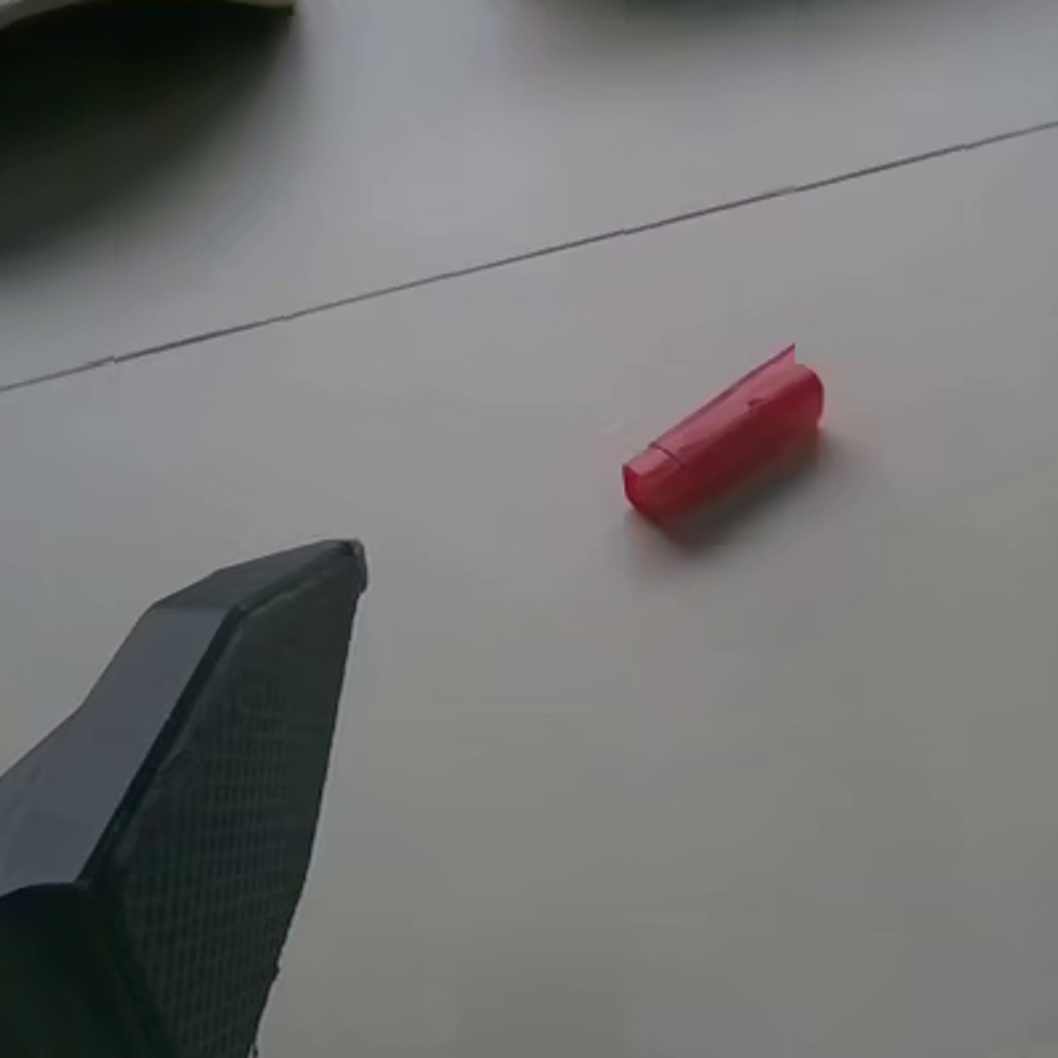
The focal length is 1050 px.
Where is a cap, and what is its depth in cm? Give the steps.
Location: (721, 439)
Endpoints: (639, 513), (821, 383)
Apparent span = √((821 - 639)² + (513 - 383)²) = 224 px
Real span ≈ 3.7 cm
Depth = focal length · real span / apparent span = 1050 · 3.7 / 224 = 17.3 cm
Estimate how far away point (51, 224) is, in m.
0.223
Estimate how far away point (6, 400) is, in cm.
19.2
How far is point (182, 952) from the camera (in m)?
0.063
